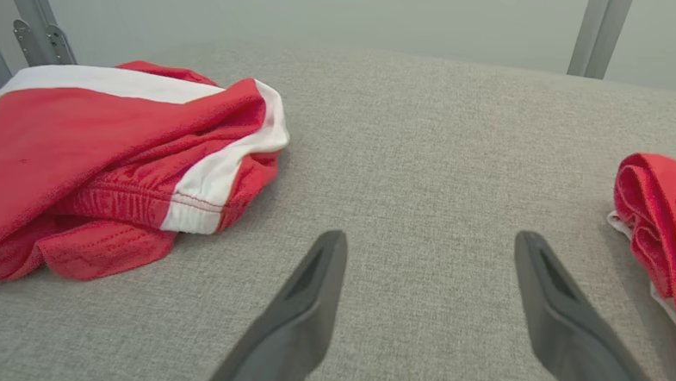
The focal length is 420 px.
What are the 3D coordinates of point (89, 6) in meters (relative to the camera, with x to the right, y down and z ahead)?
(-0.455, -0.341, 0.884)

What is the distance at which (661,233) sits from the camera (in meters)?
0.167

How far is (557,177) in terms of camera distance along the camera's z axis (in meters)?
0.249

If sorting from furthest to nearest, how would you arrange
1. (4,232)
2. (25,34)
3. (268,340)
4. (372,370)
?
(25,34)
(4,232)
(372,370)
(268,340)

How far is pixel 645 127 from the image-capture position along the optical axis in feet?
0.978

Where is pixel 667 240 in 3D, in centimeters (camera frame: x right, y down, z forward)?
(14.7, 2.2, 16.3)

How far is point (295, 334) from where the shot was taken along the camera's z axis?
7.7 centimetres

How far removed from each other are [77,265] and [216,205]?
0.213 ft

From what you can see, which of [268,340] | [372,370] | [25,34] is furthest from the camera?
[25,34]

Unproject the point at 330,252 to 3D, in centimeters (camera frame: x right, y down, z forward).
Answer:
(-0.2, 1.4, 9.6)

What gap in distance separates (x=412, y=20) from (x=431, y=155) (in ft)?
1.747

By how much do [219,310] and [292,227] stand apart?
2.21 inches

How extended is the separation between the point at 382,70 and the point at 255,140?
0.636 feet

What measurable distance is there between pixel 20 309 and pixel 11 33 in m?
0.877

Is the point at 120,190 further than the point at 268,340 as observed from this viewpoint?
Yes

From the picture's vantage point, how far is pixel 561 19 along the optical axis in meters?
0.657

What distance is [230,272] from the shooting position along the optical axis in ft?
0.684

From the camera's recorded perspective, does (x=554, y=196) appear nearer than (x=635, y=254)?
No

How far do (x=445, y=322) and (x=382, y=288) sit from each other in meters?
0.033

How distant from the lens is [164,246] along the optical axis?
0.716ft

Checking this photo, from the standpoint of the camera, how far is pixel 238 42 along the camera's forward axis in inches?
18.86

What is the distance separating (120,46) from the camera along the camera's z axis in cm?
92.1

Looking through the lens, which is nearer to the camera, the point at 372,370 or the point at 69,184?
the point at 372,370
